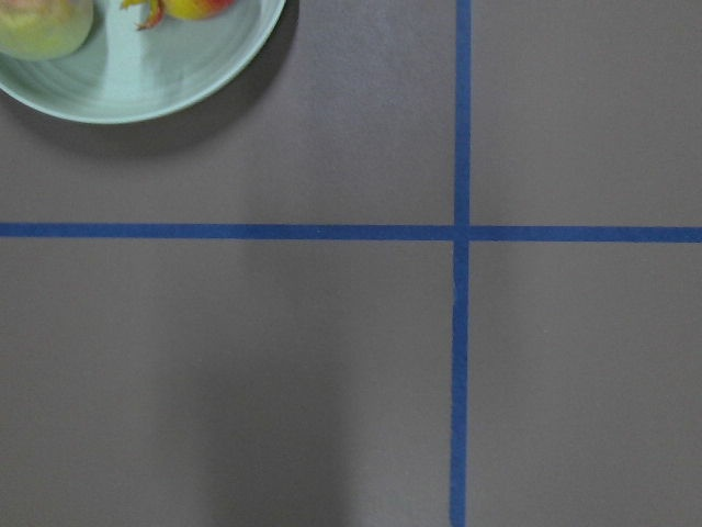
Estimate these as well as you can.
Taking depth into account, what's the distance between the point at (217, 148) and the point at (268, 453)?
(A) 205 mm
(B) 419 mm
(A) 205 mm
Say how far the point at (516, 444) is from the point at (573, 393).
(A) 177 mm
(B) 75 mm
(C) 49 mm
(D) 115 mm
(C) 49 mm
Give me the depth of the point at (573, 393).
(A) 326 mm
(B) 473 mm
(A) 326 mm
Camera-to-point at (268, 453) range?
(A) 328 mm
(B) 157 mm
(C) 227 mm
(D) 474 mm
(A) 328 mm
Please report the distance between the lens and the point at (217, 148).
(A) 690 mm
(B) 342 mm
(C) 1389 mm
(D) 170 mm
(B) 342 mm
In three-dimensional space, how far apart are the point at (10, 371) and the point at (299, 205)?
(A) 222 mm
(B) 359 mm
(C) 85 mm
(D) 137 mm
(A) 222 mm
